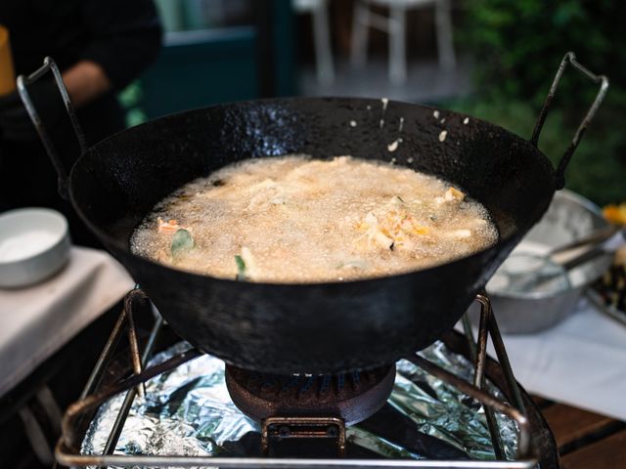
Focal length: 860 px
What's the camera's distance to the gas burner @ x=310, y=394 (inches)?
33.3 in
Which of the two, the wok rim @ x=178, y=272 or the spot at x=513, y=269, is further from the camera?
the spot at x=513, y=269
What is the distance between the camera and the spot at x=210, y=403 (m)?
0.915 m
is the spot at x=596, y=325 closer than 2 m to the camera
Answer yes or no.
yes
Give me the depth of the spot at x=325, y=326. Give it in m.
0.692 m
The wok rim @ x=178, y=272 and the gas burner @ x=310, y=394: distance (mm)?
244 mm
